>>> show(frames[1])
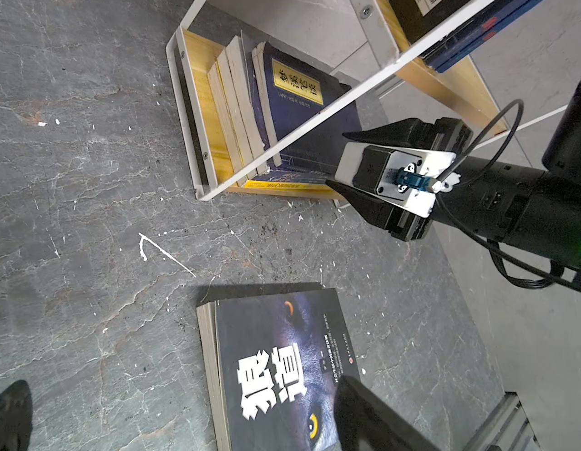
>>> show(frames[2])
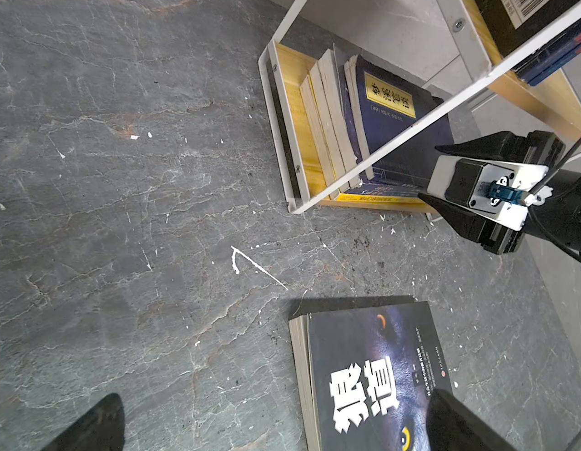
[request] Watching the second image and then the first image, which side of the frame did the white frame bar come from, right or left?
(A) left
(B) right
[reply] B
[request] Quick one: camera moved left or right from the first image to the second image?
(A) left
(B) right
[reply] A
